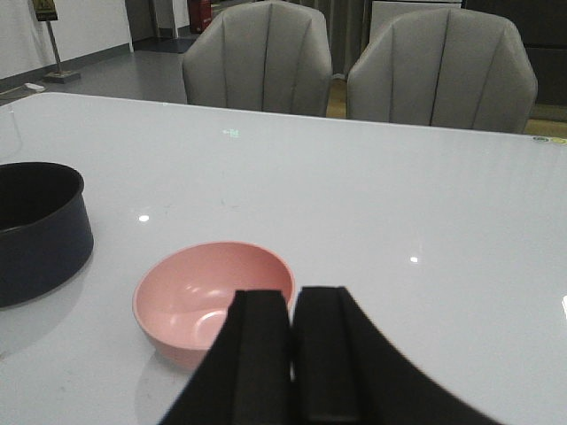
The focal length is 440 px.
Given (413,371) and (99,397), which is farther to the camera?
(99,397)

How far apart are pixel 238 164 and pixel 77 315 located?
0.364 m

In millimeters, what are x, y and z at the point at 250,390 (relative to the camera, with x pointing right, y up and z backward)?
(-5, -33, -77)

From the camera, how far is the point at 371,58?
1190 millimetres

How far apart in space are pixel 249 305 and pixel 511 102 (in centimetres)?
117.0

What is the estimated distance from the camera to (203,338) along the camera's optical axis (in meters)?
0.382

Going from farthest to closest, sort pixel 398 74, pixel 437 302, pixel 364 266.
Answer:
pixel 398 74 → pixel 364 266 → pixel 437 302

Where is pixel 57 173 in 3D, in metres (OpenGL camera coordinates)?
(-0.266, 0.035, -0.523)

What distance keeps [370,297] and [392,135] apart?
0.457 metres

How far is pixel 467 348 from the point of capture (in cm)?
38.2

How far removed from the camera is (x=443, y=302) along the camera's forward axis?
432 millimetres

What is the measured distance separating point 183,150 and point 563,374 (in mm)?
621

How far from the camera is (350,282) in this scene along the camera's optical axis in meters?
0.459

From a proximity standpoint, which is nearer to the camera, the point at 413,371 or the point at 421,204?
the point at 413,371

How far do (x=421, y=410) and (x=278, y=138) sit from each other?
2.489 ft

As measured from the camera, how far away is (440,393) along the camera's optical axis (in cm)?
7.1

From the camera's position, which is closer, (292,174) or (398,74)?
(292,174)

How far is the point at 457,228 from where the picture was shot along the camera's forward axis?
1.783 feet

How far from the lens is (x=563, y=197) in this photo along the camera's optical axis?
60.7 centimetres

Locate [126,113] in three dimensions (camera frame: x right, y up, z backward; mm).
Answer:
(-333, 190, -943)

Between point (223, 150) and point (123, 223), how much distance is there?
259mm

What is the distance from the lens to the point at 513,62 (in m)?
1.078

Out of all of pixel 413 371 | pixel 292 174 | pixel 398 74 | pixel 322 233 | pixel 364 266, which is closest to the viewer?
pixel 413 371
